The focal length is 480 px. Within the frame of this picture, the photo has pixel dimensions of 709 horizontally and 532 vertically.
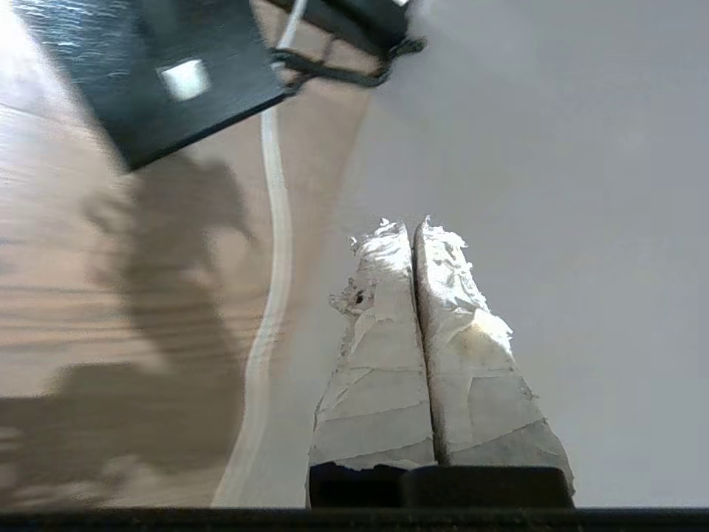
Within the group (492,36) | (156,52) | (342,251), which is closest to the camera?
(156,52)

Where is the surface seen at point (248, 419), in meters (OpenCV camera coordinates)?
(-0.168, 0.244, 0.763)

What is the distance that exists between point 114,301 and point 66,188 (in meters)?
0.144

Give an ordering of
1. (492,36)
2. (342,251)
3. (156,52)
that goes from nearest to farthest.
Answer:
(156,52) → (492,36) → (342,251)

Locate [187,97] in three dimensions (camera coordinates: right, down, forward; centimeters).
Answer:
(-14.5, -14.7, 42.2)

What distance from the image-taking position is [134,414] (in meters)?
0.652

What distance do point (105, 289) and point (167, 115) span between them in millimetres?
262

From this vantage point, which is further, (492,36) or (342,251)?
(342,251)

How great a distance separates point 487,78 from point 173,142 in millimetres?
327

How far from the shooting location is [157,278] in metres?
0.609

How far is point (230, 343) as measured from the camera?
0.700m

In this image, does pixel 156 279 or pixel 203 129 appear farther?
pixel 156 279

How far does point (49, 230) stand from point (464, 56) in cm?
49.8

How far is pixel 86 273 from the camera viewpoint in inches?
22.07

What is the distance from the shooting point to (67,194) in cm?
52.4

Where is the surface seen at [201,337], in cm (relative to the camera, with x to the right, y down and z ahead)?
(-21.2, 9.9, 67.1)

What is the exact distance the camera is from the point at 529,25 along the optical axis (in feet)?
1.570

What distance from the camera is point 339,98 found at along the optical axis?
668 millimetres

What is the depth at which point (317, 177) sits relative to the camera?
69.1 centimetres

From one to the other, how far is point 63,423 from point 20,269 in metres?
0.207

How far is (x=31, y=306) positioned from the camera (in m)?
0.539

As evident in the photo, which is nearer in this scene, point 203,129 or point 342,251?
point 203,129

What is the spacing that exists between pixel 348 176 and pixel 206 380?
0.357 m
